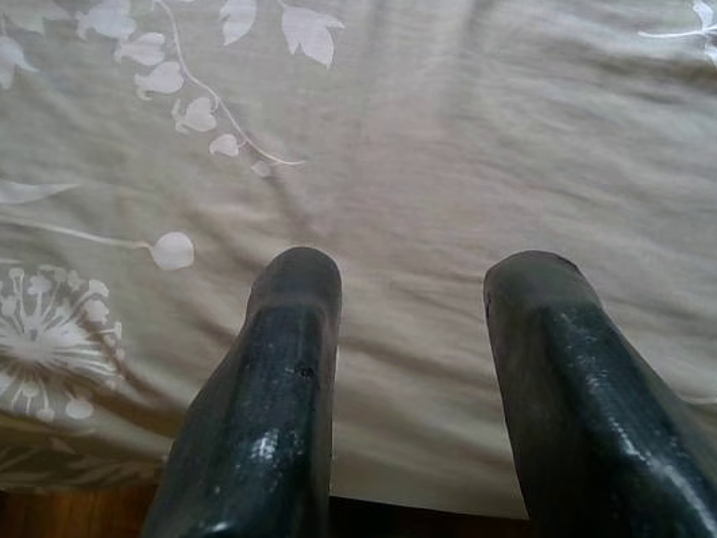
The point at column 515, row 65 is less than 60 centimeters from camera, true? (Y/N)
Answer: Y.
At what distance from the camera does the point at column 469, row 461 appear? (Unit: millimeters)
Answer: 277 millimeters.
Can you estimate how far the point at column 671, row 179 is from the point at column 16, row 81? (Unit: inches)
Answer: 14.3 inches.
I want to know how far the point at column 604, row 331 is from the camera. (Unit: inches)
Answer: 2.7 inches.
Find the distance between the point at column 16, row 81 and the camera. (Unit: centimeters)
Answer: 29.3 centimeters.
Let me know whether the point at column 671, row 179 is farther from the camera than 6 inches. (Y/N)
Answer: Y.
